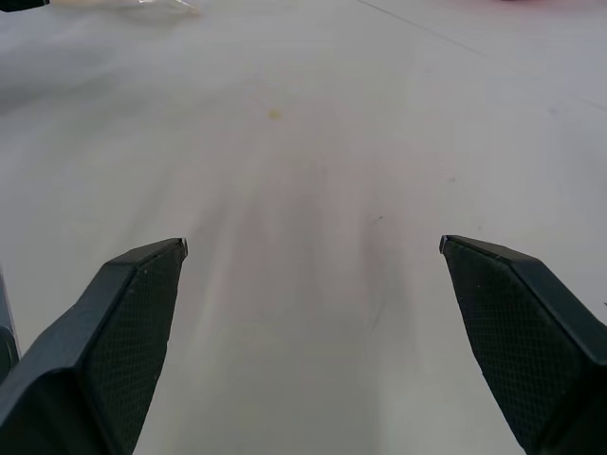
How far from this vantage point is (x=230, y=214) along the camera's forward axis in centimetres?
20.6

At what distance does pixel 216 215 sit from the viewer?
0.671 ft

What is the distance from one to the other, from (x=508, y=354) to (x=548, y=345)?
11 mm

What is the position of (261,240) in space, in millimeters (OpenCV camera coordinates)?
(-18, 8, 194)

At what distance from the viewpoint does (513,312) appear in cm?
7.0

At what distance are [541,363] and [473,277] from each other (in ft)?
0.082

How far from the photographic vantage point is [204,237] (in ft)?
0.637

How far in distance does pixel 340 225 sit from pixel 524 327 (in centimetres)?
13.8

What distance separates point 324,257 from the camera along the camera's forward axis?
0.188 metres

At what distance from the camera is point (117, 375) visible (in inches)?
2.46

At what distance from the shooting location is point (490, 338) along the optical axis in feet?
0.255

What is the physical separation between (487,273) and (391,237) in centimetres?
11.8

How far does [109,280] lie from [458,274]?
0.080 metres

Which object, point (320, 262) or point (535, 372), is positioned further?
point (320, 262)

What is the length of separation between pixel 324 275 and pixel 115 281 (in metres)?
0.122

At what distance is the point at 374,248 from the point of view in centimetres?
19.2

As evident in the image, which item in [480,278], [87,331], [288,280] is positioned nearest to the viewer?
[87,331]

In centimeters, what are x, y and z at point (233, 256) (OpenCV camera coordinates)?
(-3.1, 1.5, 18.7)

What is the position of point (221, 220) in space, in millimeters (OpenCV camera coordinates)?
(-40, -3, 203)

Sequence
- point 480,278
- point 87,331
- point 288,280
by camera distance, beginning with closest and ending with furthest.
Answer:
point 87,331 < point 480,278 < point 288,280

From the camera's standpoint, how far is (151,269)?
0.077m

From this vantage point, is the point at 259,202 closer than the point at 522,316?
No
